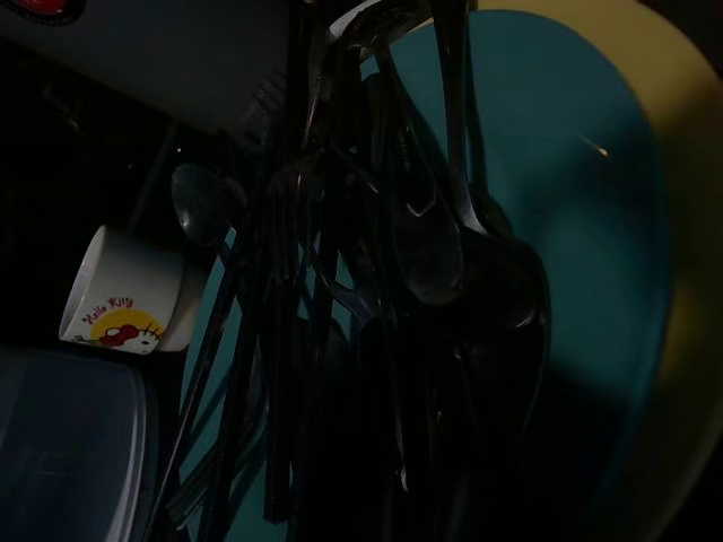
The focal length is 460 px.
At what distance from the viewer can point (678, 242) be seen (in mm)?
79

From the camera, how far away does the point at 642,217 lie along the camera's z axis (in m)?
0.085

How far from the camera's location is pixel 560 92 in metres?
0.099

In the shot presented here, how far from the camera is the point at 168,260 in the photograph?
33.6 centimetres

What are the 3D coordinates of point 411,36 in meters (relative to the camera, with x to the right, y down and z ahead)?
(0.015, -0.070, 0.139)

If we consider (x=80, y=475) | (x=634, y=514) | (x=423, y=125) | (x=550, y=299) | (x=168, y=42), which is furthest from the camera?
(x=80, y=475)

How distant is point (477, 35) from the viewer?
0.379 ft

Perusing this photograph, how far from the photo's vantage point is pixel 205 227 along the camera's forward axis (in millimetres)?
283

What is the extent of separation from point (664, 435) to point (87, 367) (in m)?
0.413

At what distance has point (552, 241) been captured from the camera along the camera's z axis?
9.8 cm

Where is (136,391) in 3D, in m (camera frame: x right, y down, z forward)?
(-0.182, 0.103, 0.367)

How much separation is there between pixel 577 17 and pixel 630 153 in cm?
3.2

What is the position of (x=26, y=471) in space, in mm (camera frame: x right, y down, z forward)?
(-219, 137, 298)

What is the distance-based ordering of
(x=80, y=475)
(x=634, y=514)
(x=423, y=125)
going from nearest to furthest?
1. (x=634, y=514)
2. (x=423, y=125)
3. (x=80, y=475)

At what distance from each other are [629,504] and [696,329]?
0.102ft

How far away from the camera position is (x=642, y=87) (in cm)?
8.6

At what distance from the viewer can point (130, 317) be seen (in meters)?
0.316

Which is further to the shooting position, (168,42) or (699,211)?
(168,42)

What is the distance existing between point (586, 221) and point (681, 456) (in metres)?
0.045

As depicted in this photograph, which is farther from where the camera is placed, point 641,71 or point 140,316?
point 140,316

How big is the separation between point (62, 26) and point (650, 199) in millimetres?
295

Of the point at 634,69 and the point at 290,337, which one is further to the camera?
the point at 290,337
